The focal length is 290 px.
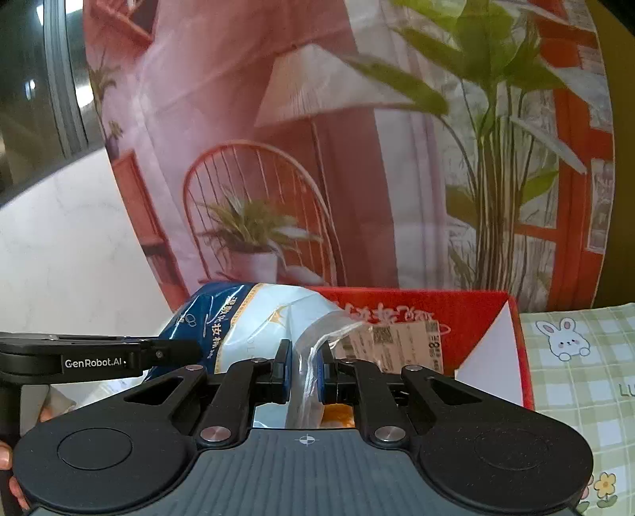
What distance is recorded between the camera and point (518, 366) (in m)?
0.17

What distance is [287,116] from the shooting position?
46.3 cm

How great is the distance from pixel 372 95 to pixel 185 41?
43.7 cm

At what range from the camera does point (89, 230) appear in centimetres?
91.1

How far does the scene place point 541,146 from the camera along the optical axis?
28.6 cm

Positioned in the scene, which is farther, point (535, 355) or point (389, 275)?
point (389, 275)

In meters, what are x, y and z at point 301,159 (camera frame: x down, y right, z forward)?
(-0.210, -0.004, 0.501)

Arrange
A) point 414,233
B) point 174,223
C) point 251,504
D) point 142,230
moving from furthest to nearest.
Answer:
point 142,230
point 174,223
point 414,233
point 251,504

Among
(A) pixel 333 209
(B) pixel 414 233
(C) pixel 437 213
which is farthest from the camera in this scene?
(A) pixel 333 209

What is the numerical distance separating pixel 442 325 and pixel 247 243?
0.50 metres

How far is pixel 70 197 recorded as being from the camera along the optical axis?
32.87 inches

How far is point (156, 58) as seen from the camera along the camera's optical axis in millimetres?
504

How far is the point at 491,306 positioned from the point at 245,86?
20.85 inches

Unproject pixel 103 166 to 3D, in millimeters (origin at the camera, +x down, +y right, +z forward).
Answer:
(-427, -766, 887)

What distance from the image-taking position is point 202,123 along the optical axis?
555 millimetres

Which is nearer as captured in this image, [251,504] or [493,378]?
[251,504]

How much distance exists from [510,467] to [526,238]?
18.08 inches

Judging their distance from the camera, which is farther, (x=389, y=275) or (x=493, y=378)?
(x=389, y=275)

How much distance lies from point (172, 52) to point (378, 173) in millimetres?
543

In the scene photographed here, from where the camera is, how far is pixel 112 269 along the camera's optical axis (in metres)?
1.00

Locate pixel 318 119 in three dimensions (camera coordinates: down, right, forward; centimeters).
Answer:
(-26.2, 2.5, 44.3)

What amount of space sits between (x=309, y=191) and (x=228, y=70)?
0.30 m

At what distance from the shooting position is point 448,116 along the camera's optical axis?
34.3 cm
